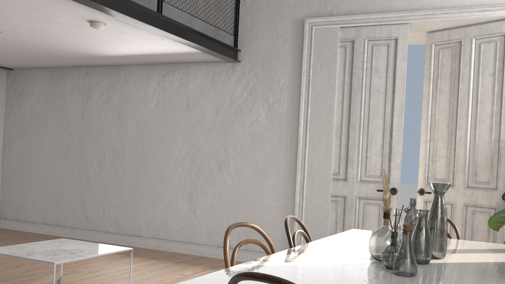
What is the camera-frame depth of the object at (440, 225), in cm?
265.4
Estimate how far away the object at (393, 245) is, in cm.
229.9
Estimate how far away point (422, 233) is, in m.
2.426
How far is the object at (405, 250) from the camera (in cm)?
217.7
